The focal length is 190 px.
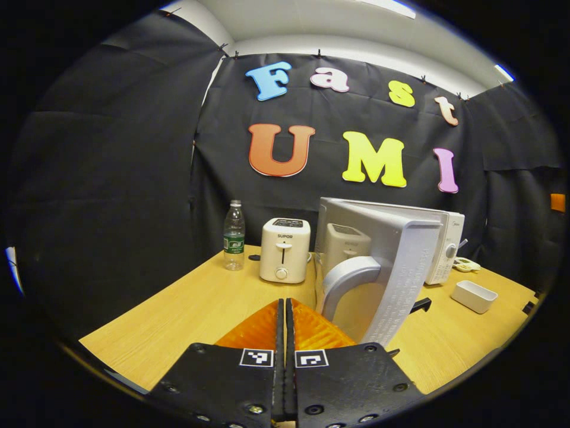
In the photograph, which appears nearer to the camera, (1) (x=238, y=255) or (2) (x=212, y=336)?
(2) (x=212, y=336)

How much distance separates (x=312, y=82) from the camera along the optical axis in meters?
0.78

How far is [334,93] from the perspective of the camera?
0.78 m

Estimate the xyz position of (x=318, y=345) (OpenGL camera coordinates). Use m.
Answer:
(0.017, -0.079, -0.076)

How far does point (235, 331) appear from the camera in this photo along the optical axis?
0.09m

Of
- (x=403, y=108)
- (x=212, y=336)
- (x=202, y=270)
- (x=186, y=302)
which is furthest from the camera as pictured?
(x=403, y=108)

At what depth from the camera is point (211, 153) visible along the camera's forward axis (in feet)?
2.57

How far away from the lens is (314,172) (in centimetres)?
80.6

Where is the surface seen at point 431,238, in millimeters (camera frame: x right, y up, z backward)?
(100, -18, -101)

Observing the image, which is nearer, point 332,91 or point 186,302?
point 186,302

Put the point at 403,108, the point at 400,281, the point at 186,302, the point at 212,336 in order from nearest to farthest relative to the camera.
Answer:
the point at 400,281 → the point at 212,336 → the point at 186,302 → the point at 403,108

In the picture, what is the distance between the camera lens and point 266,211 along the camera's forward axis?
0.81 meters

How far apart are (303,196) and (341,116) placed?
503mm

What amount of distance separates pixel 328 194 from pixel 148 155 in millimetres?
770

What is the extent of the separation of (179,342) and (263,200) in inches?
27.01

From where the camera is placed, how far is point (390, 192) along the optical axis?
2.616 feet

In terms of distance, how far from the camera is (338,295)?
12.5 cm

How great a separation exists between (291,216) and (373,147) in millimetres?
548

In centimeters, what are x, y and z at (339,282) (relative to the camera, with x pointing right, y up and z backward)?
(3.9, -5.5, -12.3)

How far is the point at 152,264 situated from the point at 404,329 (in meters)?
0.85

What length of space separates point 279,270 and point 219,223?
0.50 metres

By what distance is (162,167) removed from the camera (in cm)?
62.2

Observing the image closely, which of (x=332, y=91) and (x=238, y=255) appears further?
(x=332, y=91)
